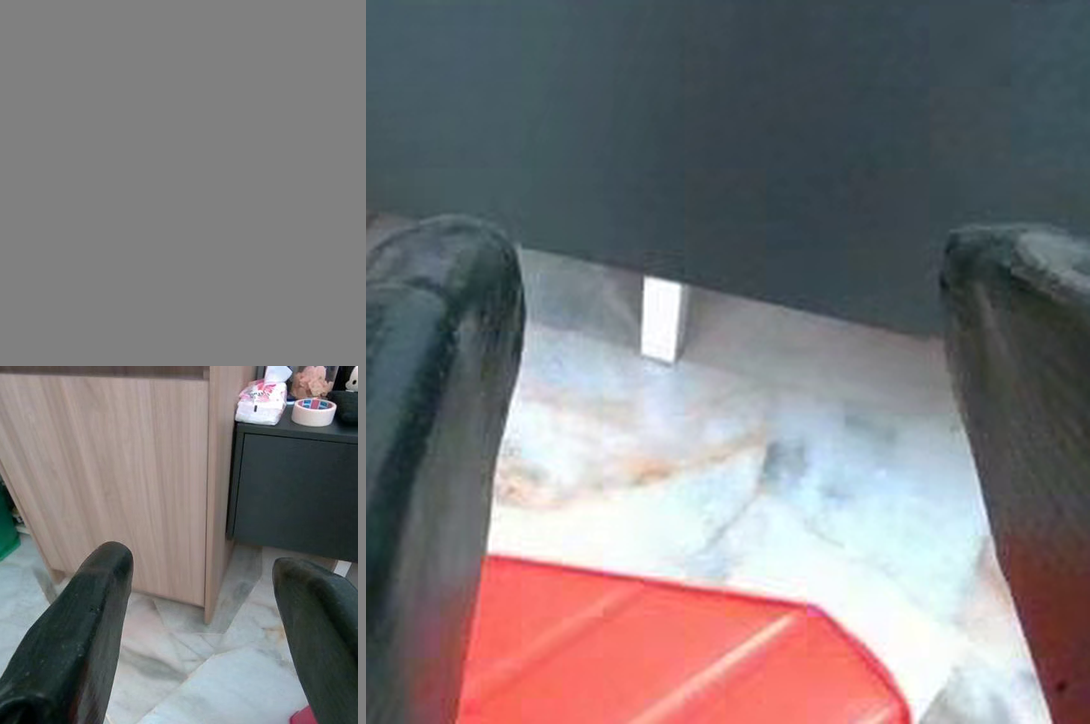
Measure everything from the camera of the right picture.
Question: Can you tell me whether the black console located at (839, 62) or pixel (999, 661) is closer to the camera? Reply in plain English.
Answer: The nearer one is the black console located at (839, 62).

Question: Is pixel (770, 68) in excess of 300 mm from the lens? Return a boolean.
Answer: true

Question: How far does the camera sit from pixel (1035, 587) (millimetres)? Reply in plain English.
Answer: Pixel (1035, 587) sits about 86 mm away.

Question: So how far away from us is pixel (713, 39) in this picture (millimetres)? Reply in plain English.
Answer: About 638 mm from the camera.

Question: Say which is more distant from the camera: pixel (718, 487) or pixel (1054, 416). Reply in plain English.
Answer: Pixel (718, 487) is the more distant one.

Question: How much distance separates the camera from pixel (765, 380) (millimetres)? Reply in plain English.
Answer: 1051 mm or so.

